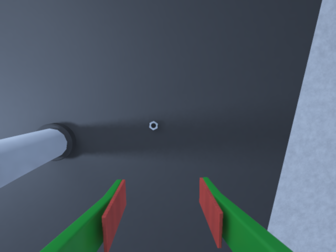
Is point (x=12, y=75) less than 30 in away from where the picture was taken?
yes
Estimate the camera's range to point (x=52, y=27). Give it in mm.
346 mm
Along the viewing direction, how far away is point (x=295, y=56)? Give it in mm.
370 mm
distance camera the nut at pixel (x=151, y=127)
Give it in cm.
37.4 cm
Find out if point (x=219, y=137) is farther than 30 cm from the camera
yes
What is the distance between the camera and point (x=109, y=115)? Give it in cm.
37.7 cm
